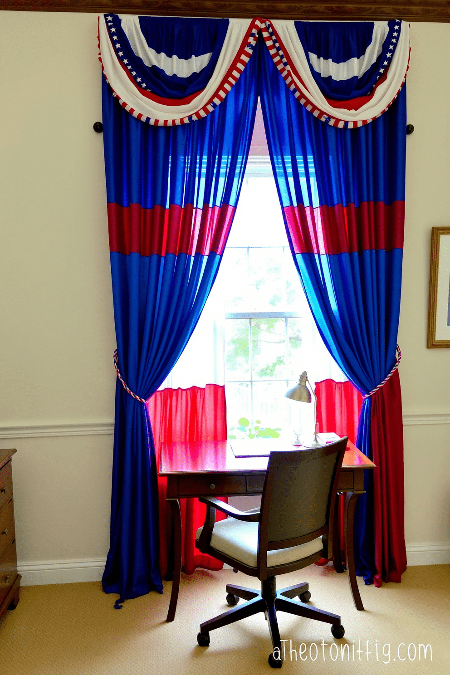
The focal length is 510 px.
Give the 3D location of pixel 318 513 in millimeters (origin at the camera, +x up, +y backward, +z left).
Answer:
(-798, -2328, -424)

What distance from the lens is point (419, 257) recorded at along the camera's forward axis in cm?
309

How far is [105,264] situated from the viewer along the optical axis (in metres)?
2.92

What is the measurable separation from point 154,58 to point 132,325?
4.71 ft

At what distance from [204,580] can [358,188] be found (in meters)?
2.42

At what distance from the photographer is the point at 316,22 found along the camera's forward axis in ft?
9.39

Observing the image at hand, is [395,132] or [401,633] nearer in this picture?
[401,633]

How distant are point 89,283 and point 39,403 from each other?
0.75 metres

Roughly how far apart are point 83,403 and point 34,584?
1.08 metres

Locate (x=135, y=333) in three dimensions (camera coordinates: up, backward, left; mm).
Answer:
(24, -2828, 493)

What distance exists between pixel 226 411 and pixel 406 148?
1.87 metres

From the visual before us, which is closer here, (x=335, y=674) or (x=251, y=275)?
(x=335, y=674)

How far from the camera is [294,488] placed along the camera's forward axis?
2199 millimetres

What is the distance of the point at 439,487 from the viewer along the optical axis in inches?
125

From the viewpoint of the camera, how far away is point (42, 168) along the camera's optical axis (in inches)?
112

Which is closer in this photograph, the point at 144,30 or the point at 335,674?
the point at 335,674

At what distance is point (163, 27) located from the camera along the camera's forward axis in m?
2.78

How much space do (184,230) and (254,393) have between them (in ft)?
3.59

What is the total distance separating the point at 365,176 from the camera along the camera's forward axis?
2.91 m

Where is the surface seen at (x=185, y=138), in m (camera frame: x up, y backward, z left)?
(1.10, -2.84, 0.22)

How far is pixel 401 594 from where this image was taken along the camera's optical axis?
2826 millimetres
